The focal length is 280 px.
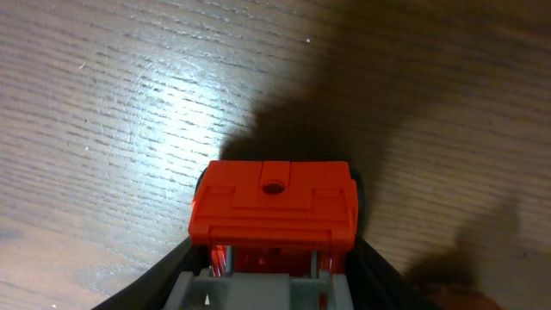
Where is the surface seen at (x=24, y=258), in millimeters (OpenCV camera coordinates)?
(-165, 70, 184)

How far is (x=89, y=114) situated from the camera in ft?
0.406

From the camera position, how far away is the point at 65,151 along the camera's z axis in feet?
0.445

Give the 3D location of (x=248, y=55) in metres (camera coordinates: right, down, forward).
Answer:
(-0.009, -0.037, 0.104)

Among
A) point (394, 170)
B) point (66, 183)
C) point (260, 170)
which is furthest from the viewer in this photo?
point (66, 183)

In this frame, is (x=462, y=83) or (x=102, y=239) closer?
(x=462, y=83)

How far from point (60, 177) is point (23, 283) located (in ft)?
0.392

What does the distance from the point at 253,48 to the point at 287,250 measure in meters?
0.071

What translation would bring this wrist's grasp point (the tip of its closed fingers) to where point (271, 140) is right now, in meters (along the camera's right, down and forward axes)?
(0.000, -0.040, 0.026)

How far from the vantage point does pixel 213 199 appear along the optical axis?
89 mm

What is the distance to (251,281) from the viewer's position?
73 mm

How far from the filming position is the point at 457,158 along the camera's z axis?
0.115 m

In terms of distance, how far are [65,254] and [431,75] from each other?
225 mm

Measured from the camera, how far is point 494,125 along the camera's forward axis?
0.349 feet

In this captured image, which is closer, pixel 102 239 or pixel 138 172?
pixel 138 172

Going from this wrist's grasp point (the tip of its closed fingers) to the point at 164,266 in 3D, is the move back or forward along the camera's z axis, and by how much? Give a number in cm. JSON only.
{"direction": "back", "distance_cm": 2.8}

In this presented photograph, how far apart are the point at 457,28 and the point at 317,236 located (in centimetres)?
8.2

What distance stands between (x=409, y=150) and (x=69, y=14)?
14.2cm

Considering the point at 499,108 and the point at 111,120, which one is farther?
the point at 111,120

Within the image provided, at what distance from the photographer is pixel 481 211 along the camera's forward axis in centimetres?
12.7

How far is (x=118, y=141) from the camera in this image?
0.129 meters

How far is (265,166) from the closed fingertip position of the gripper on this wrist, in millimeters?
31

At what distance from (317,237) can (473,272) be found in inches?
4.77

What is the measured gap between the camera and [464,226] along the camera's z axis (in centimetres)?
13.2

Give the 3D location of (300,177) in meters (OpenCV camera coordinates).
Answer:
(0.009, 0.008, 0.096)

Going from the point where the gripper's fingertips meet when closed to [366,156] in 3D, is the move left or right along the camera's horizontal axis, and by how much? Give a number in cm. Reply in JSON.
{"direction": "right", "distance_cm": 4.0}

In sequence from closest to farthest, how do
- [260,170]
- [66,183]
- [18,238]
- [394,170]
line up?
[260,170], [394,170], [66,183], [18,238]
